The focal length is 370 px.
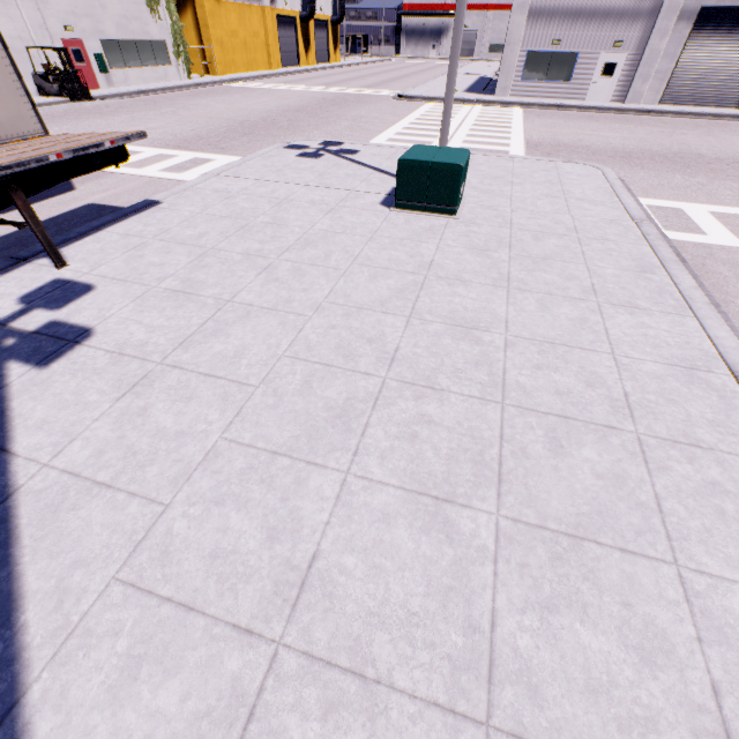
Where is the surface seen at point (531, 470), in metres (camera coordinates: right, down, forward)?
(1.41, 0.88, 3.21)

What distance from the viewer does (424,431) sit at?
3.51m

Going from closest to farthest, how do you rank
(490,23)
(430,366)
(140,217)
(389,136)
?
(430,366), (140,217), (389,136), (490,23)

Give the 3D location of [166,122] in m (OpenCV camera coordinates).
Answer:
(-9.19, -11.18, 16.75)

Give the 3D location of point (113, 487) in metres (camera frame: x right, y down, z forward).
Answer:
(-2.10, 0.97, 3.03)

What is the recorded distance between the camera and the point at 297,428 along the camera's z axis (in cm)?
350

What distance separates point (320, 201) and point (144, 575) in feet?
25.9

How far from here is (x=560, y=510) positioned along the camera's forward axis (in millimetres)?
2941

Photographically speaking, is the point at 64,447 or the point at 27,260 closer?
the point at 64,447

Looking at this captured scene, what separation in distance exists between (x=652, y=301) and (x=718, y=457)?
9.36ft

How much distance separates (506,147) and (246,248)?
1262 cm

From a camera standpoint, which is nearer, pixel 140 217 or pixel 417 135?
pixel 140 217

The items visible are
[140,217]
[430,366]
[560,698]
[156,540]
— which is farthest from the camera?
[140,217]

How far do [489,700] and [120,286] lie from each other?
6.27 meters

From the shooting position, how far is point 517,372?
13.7ft

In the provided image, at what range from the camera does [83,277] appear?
5.61 meters

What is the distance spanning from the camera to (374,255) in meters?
6.33

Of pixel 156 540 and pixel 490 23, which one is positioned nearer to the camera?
pixel 156 540

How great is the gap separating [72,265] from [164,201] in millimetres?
3103

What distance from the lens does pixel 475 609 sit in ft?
7.95

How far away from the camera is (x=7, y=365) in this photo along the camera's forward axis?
4.11 meters

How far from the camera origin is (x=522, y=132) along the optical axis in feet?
55.0

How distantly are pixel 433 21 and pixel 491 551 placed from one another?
109065mm
